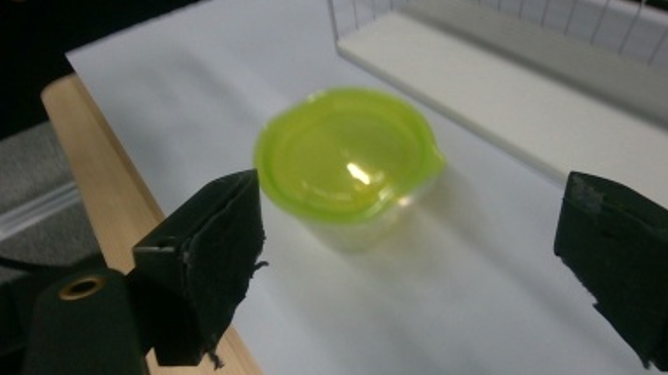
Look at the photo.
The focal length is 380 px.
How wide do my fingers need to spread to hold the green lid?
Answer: About 0.101 m
